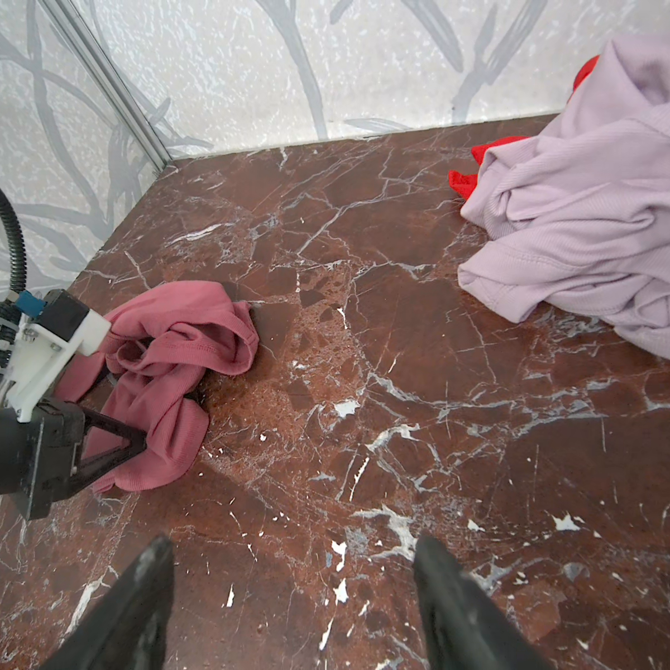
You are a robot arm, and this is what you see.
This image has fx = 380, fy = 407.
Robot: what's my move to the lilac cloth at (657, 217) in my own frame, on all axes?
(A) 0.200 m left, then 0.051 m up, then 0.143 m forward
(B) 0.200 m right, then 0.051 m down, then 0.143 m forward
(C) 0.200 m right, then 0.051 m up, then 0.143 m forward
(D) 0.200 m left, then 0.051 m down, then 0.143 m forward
C

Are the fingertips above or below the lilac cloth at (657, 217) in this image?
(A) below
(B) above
A

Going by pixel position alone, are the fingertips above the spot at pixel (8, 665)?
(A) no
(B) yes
B

